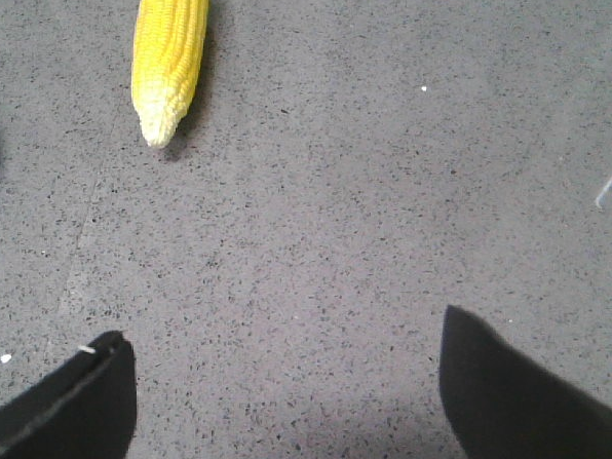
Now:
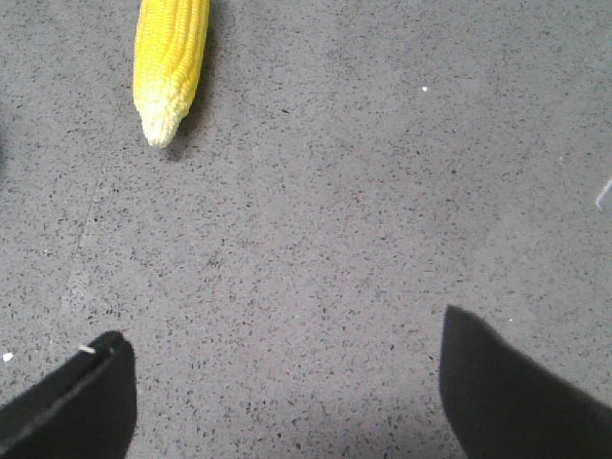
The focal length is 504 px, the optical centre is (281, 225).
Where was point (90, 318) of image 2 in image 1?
[89, 319]
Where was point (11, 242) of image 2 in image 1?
[10, 243]
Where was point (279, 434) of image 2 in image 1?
[279, 436]
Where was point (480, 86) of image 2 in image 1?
[479, 86]
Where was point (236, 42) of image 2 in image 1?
[235, 42]
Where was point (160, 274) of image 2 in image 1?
[159, 275]
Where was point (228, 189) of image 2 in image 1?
[227, 189]
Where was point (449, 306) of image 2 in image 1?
[449, 307]
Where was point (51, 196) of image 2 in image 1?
[50, 197]
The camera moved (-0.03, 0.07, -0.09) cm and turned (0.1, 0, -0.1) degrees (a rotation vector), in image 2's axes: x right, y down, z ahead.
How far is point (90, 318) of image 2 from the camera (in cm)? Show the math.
In image 1: (89, 319)
Lens distortion: small
With the camera's turn undone = (89, 319) rotated by (-0.1, 0, 0.1) degrees = (89, 320)
Shift in y = 320 - 318 = 2 px, too small to triangulate
Depth by eye ≈ 28.4 cm
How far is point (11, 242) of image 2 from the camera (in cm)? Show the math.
In image 1: (10, 243)
Lens distortion: small
With the camera's turn undone = (10, 243) rotated by (-0.1, 0, 0.1) degrees = (10, 243)
Shift in x = 10 - 11 = -1 px, too small to triangulate
Depth by eye ≈ 31.2 cm
